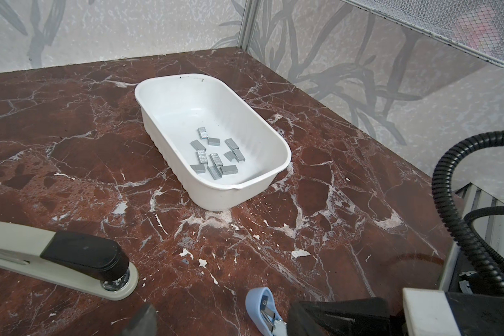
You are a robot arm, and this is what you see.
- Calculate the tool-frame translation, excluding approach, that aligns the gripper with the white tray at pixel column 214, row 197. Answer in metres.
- 0.01 m left, then 0.04 m down.
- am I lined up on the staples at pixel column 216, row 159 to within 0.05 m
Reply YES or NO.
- YES.
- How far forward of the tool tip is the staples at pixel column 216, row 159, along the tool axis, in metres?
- 0.28 m.
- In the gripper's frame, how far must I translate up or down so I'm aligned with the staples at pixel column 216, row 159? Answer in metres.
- 0.03 m down.
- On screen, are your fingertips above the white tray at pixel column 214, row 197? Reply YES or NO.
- NO.
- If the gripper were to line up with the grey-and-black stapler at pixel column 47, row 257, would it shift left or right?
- Left.
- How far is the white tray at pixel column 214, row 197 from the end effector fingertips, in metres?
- 0.18 m.
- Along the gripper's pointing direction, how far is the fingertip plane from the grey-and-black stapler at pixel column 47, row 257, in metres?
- 0.08 m.
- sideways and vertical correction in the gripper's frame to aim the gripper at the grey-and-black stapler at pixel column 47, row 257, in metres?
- 0.14 m left, then 0.04 m down.
